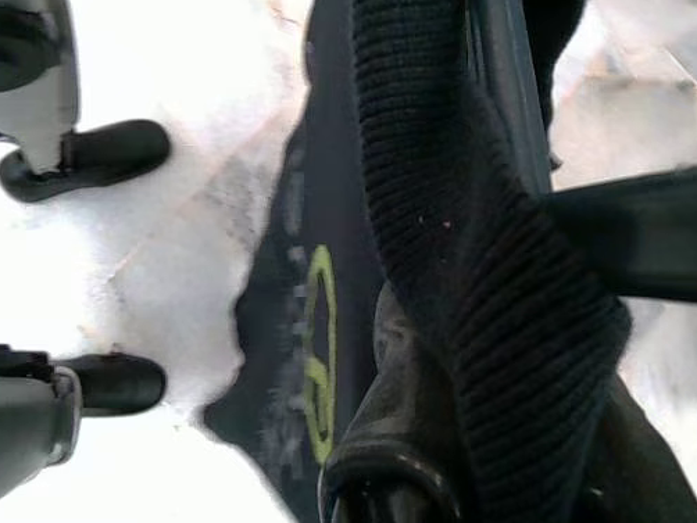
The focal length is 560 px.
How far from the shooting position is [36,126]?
0.456 meters

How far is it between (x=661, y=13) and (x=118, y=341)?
93.1cm

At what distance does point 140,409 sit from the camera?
0.643 meters

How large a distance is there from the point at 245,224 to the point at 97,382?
238 mm

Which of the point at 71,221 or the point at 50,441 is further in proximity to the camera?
the point at 71,221

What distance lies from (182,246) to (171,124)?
0.491 feet

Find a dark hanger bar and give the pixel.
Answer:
(687,218)

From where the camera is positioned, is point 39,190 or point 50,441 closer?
point 50,441

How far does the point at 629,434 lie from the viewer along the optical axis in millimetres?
60

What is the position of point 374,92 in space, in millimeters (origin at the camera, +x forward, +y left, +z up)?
(81, -4, 24)

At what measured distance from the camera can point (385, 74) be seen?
8.1 cm

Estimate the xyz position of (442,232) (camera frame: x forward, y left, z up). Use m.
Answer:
(0.072, -0.012, 0.004)

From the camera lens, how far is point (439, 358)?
0.217 feet

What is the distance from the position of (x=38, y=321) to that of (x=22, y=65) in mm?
373

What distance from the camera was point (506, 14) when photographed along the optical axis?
0.083 m

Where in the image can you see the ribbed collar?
[465,239]

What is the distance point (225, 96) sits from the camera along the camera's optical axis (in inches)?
28.01

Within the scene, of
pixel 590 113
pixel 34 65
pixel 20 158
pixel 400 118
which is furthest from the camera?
pixel 590 113

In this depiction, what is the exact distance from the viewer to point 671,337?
821 millimetres
